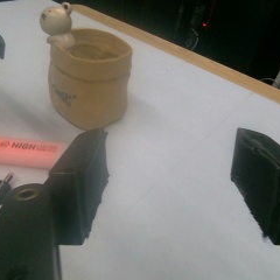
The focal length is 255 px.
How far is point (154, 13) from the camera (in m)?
1.629
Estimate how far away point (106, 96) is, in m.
0.235
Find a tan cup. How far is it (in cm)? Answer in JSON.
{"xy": [91, 82], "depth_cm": 22.0}
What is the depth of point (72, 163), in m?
0.075
